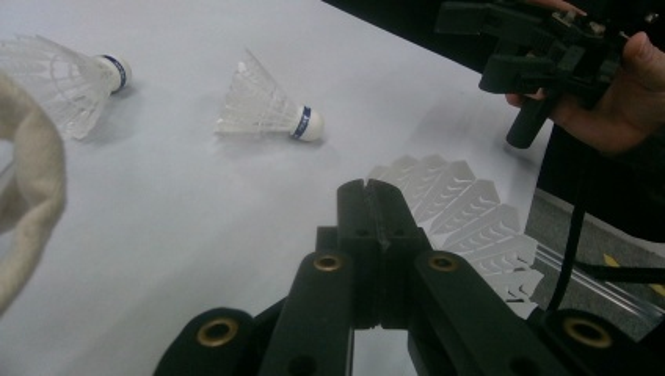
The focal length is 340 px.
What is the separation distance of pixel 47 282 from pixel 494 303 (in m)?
0.194

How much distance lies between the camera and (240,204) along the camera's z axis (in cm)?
21.9

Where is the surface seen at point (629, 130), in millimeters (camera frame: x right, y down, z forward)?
(244, -47, 278)

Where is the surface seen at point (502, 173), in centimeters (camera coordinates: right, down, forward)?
(15.8, -1.4, 31.6)

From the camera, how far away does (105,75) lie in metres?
0.240

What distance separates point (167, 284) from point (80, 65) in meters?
0.149

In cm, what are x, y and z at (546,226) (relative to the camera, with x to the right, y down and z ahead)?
(83.9, 15.0, 132.8)

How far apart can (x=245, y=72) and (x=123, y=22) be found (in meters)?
0.212

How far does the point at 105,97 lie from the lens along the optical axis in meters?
0.249

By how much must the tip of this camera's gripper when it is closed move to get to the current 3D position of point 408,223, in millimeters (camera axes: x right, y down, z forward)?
(10, 2, -26)

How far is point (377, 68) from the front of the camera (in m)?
0.405

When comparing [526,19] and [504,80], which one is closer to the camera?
[504,80]

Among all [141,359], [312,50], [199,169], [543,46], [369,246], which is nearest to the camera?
[369,246]

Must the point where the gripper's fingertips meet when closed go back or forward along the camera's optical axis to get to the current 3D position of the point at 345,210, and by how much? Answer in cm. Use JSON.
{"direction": "back", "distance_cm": 1.8}

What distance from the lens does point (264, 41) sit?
386 mm

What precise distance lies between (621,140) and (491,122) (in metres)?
0.121

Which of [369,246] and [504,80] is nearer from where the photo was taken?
[369,246]

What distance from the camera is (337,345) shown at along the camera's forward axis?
0.052 meters

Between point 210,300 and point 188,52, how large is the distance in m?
0.261

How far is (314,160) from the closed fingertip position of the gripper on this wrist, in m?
0.157

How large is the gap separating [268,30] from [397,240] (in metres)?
0.396

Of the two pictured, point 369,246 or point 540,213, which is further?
point 540,213

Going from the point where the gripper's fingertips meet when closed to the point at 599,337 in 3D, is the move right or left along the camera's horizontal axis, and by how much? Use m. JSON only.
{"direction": "right", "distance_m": 0.034}

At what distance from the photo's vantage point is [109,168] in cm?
21.4

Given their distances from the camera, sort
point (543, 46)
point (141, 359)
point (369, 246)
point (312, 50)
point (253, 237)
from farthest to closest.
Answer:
point (312, 50), point (543, 46), point (253, 237), point (141, 359), point (369, 246)

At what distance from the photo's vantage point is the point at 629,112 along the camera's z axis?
27.0 centimetres

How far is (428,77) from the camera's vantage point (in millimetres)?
424
